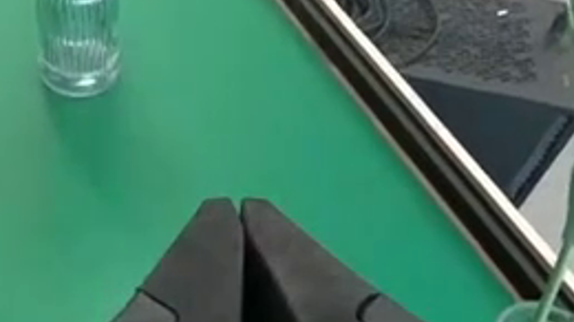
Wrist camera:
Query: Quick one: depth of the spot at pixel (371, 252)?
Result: 49.7 cm.
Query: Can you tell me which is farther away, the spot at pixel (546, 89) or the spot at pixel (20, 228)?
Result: The spot at pixel (546, 89).
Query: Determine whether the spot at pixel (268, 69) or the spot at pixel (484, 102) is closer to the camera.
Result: The spot at pixel (268, 69).
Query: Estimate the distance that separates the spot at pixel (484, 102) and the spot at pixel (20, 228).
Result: 72.8 cm.
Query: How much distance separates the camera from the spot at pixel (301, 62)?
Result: 59.9 cm.
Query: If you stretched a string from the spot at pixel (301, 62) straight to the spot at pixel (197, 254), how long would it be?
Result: 52.3 cm.
